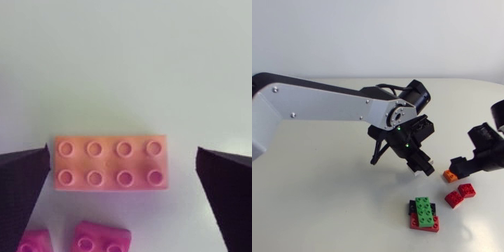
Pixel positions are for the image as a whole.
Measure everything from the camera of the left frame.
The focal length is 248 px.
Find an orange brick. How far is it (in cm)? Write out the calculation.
Location: (111, 166)
Endpoints: (110, 136), (110, 192)
Span in pixels = 192 - 136 = 56 px
True span ~ 3.1 cm
Distance from the camera = focal length * true span / span in pixels = 248 * 3.1 / 56 = 13.7 cm
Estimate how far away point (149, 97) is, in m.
0.16
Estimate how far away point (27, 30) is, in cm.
17.8
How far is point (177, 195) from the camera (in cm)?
14.1
